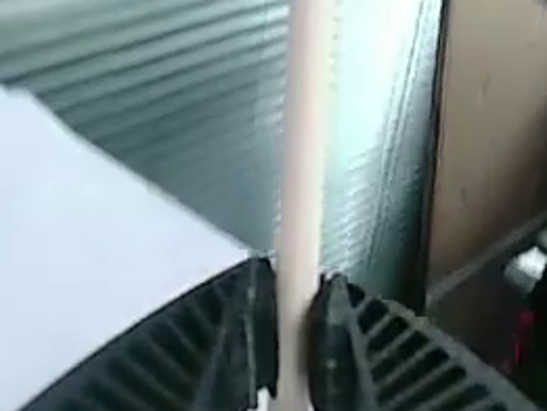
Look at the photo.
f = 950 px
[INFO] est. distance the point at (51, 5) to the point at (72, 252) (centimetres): 26.2
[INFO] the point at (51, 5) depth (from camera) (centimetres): 72.4
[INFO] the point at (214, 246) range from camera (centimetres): 55.8
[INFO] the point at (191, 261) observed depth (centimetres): 54.5
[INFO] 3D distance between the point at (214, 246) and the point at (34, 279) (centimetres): 10.2
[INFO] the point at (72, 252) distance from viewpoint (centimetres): 54.2
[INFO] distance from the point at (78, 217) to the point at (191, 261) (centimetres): 7.6
